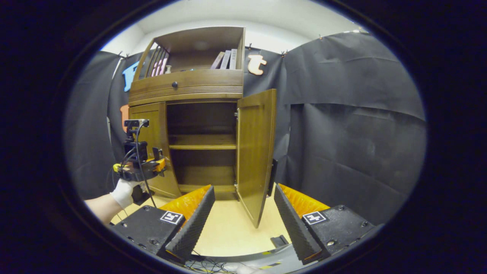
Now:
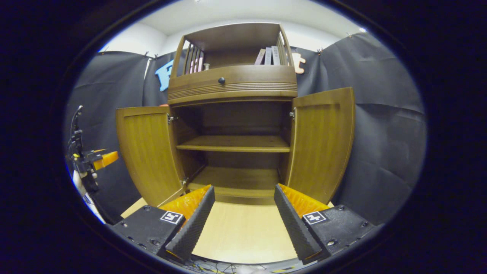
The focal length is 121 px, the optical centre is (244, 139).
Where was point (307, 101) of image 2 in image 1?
[245, 102]
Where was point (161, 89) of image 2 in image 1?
[125, 89]
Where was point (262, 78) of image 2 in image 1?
[211, 82]
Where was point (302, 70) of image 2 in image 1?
[261, 71]
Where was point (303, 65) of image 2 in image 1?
[263, 67]
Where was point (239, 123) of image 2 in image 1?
[193, 123]
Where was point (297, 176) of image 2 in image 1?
[242, 171]
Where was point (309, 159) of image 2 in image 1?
[248, 155]
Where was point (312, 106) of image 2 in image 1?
[248, 107]
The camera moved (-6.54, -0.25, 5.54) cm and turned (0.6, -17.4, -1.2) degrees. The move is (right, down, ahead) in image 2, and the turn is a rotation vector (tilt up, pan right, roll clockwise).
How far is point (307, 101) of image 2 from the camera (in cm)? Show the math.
In image 1: (245, 102)
Lens distortion: too large to triangulate
Depth ≈ 31.3 cm
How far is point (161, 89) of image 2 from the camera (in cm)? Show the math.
In image 1: (125, 89)
Lens distortion: too large to triangulate
Depth ≈ 79.1 cm
